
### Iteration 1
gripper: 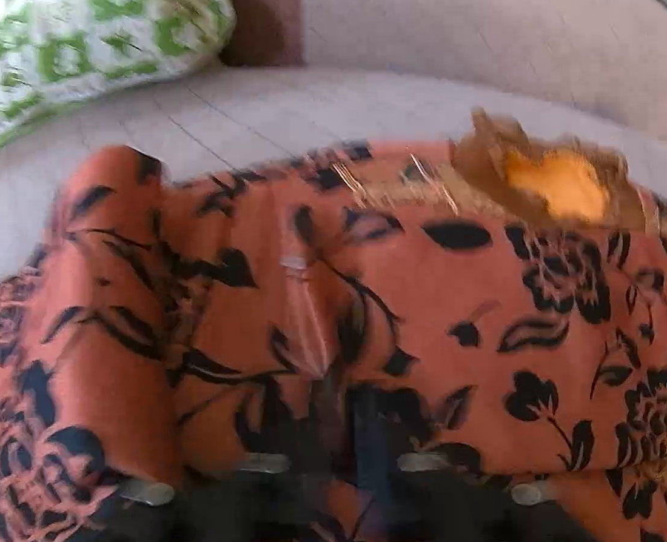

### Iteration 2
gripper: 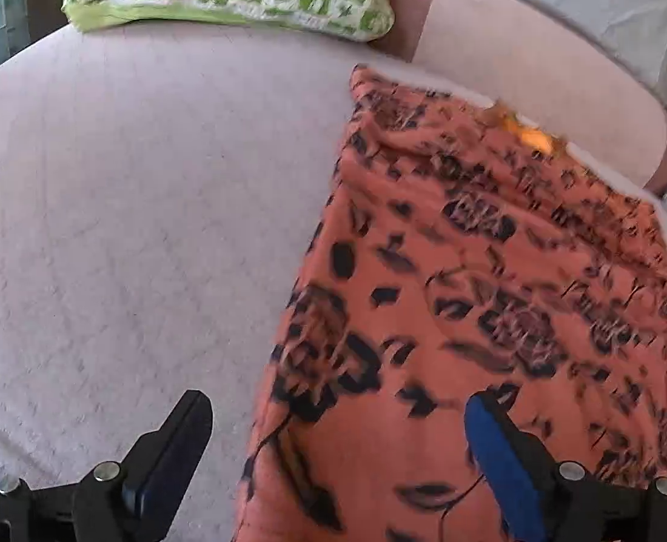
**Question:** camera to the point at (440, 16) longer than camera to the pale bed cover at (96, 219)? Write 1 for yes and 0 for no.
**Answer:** 1

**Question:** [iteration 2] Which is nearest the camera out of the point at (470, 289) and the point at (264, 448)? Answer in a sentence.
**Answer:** That would be the point at (264, 448).

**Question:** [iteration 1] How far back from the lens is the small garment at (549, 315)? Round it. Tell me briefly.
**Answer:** Maybe 16cm.

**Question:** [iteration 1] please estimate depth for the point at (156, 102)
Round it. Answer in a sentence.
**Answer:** I'd say 27cm.

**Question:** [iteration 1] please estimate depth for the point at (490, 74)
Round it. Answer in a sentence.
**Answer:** That's 35cm.

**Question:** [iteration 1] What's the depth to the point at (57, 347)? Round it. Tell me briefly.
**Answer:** Roughly 10cm from the viewpoint.

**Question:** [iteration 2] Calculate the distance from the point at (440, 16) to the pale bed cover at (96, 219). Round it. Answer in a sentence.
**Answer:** They're about 53cm apart.

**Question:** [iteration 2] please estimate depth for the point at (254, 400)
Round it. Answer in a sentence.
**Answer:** It's 16cm away.

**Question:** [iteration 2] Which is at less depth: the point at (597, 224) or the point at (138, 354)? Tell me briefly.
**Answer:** Looks like the point at (138, 354).

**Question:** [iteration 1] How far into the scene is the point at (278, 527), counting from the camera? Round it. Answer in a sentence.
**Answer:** The depth is 7cm.

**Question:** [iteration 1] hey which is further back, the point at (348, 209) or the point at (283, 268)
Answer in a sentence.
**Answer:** The point at (348, 209) sits farther back.

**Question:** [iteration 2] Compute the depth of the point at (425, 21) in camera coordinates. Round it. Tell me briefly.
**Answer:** Estimated at 45cm.

